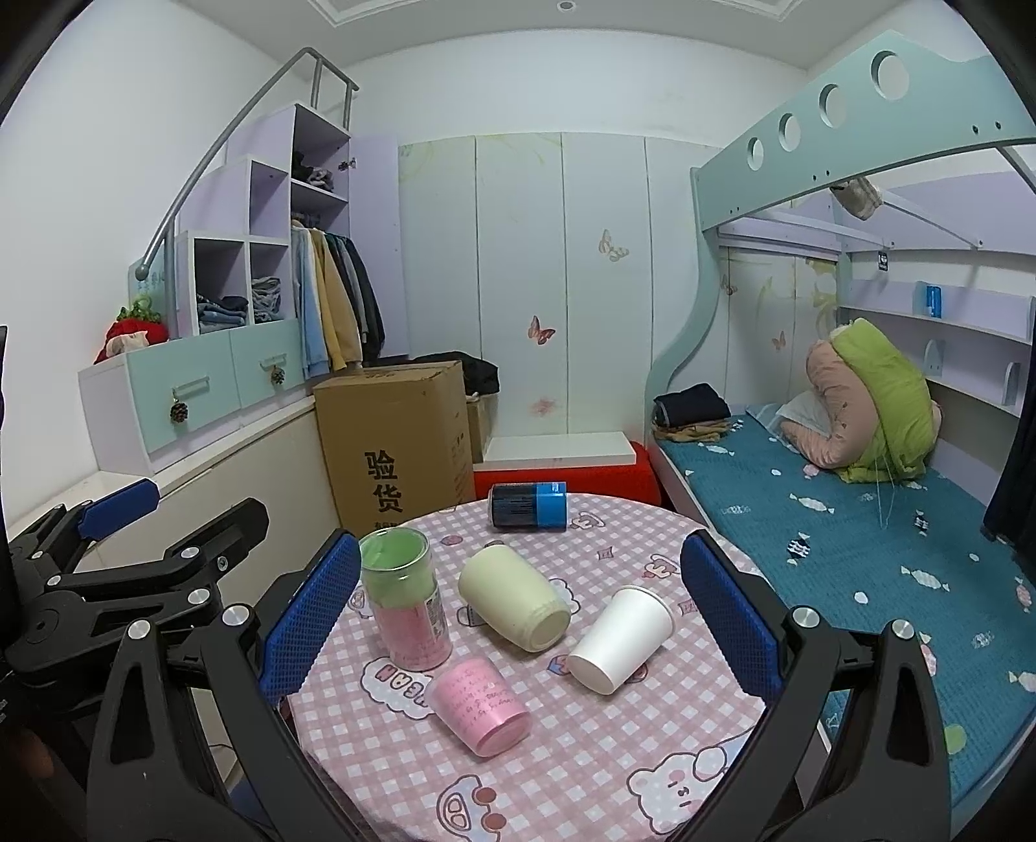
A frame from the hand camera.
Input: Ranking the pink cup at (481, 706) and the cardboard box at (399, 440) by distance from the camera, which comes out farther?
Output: The cardboard box lies farther out.
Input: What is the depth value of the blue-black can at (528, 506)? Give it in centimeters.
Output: 55.7 centimeters, roughly.
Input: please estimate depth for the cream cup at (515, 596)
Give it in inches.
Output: About 13.9 inches.
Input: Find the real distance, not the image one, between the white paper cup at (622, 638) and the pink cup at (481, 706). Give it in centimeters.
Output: It comes to 13.1 centimeters.
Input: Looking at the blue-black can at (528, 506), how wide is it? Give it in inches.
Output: About 2.7 inches.
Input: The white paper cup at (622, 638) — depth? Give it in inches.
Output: Approximately 11.6 inches.
